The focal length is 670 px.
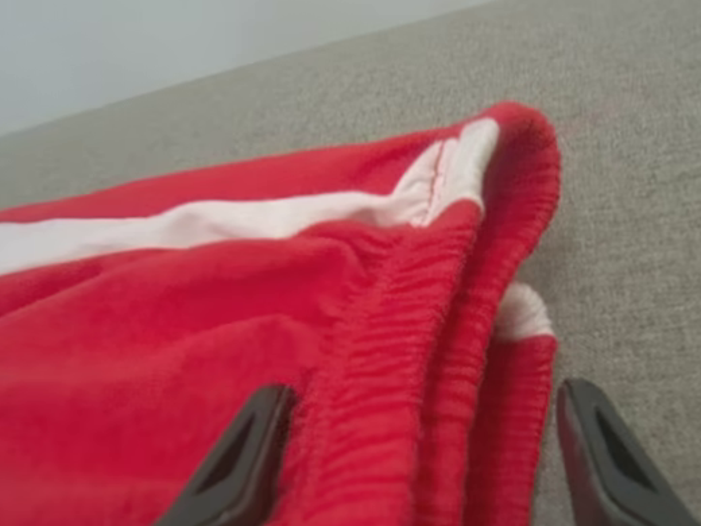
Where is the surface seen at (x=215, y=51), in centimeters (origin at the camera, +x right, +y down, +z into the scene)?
(-9.7, -15.3, 54.5)

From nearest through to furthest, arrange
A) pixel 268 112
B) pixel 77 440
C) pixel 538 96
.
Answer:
pixel 77 440 → pixel 538 96 → pixel 268 112

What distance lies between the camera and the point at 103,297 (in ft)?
0.546

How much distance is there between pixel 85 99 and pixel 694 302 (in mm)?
559

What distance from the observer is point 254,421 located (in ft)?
0.318

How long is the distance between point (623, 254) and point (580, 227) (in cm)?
1.5

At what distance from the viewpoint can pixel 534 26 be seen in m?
0.253

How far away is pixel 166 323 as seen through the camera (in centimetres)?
15.6

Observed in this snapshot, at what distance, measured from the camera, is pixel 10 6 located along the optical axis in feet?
1.843

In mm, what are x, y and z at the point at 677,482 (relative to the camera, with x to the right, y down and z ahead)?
(52, 34, 95)

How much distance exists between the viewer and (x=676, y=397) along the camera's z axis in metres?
0.107

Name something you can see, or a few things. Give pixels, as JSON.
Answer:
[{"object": "elastic waistband", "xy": [394, 416]}]

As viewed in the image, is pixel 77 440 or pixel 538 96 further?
pixel 538 96

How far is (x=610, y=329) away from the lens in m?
0.123

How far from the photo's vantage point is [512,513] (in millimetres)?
102

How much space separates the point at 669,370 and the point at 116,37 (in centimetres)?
53.3

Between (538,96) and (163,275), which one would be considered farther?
(538,96)
